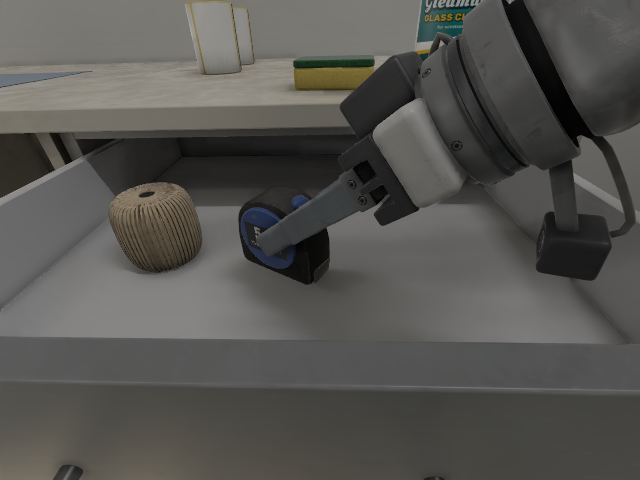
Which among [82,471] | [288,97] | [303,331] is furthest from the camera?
[288,97]

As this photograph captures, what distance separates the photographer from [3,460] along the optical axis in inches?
5.30

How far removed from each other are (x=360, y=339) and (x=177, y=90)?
38.6 centimetres

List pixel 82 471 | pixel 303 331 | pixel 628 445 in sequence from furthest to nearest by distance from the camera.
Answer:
pixel 303 331 > pixel 82 471 > pixel 628 445

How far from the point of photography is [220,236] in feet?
1.17

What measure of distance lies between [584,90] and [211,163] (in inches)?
21.63

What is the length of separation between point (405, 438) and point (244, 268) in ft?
0.75

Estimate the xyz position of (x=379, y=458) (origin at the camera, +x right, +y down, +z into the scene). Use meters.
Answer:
(0.023, 0.086, 0.119)

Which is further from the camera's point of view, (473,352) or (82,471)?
(82,471)

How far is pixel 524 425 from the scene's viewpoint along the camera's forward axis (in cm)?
10.0

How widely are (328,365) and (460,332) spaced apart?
176mm

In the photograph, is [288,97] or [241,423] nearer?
[241,423]

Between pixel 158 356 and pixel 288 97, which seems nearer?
pixel 158 356

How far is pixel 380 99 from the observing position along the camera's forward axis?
0.453 ft

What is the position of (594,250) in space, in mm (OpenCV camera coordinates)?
(119, 5, 132)

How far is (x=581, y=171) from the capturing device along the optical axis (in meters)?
0.95

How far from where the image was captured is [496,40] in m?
0.10

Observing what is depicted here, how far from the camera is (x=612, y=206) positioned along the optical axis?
0.24 m

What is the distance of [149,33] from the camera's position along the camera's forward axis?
785 mm

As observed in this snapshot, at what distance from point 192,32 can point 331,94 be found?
1.096ft

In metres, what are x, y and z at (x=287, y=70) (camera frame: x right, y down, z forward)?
(-0.060, -0.313, 0.561)

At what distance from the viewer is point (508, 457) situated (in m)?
0.12

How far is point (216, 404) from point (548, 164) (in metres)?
0.15
